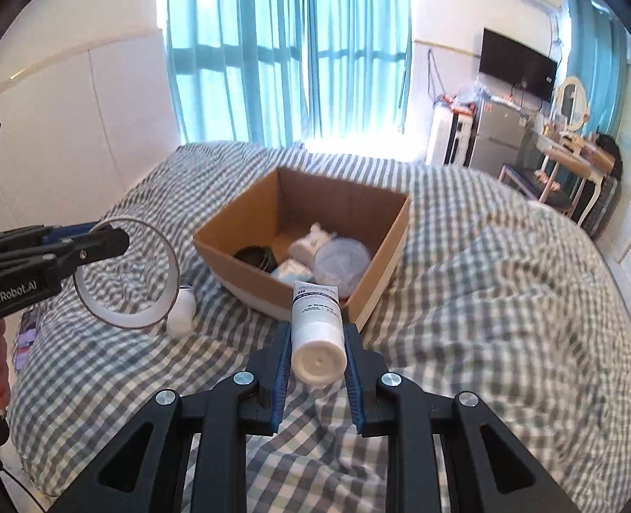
sensor-to-white tube at (317, 329) distance (centimetres) = 9.8
the small white bottle at (181, 309) camera range (centimetres) = 31.4
the box at (383, 215) depth estimate (centimetres) = 35.3
point (501, 402) depth estimate (centimetres) = 14.3
point (143, 423) depth (from camera) (centimetres) = 4.7
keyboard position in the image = Not found.
